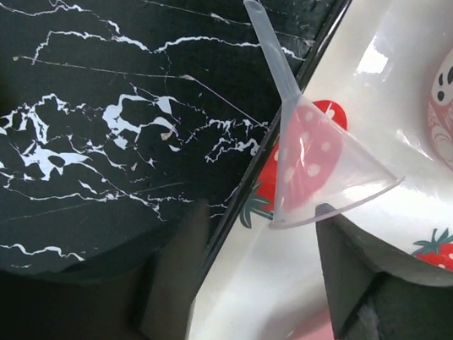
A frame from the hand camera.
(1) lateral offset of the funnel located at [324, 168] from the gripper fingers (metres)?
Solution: Approximately 0.027 metres right.
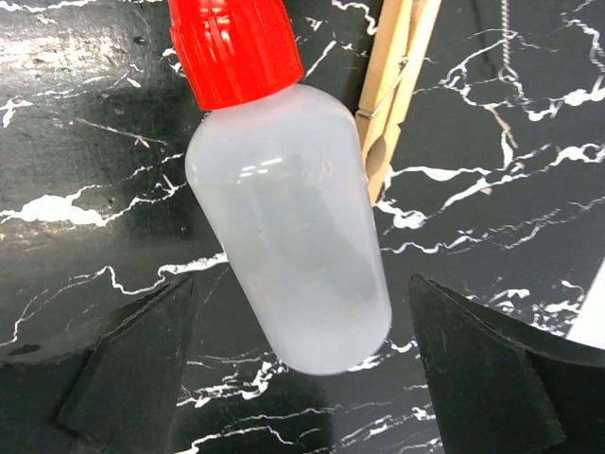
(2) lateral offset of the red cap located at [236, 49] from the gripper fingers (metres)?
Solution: Approximately 0.016 metres left.
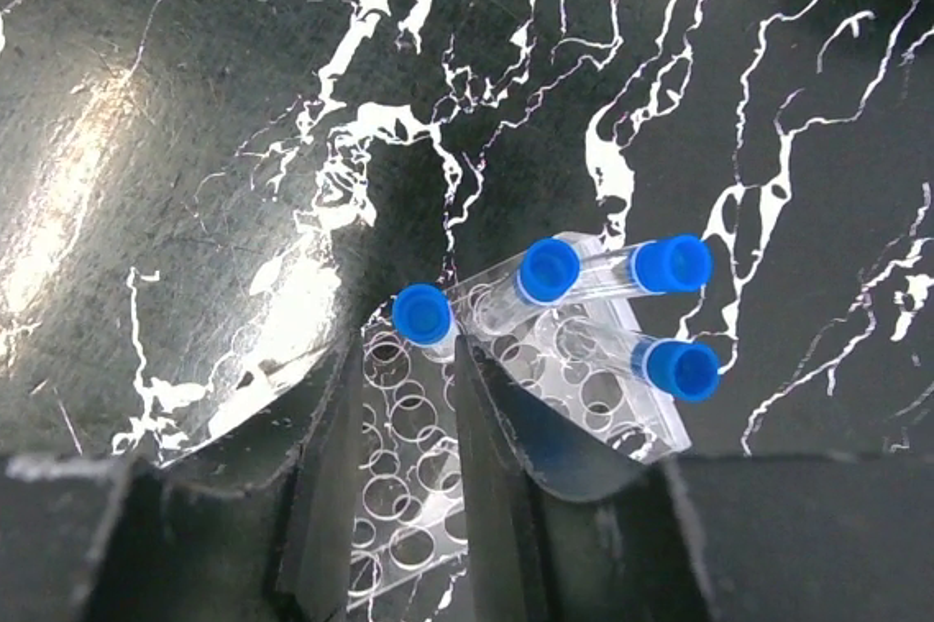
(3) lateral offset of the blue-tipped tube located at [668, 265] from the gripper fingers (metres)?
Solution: Approximately 0.058 metres right.
